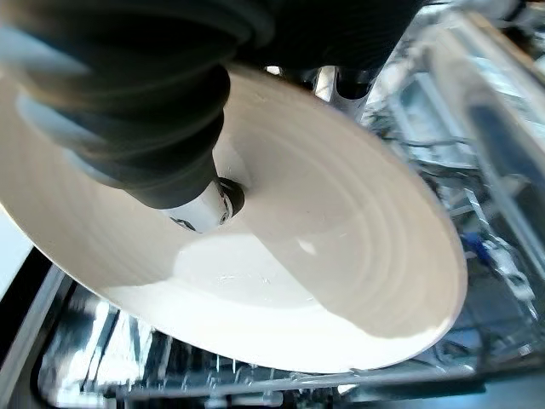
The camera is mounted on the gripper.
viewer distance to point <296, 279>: 18.5 centimetres
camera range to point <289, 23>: 6.5 centimetres
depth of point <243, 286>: 20.8 centimetres
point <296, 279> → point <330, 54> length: 14.1 centimetres
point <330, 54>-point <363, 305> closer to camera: Point <330, 54>
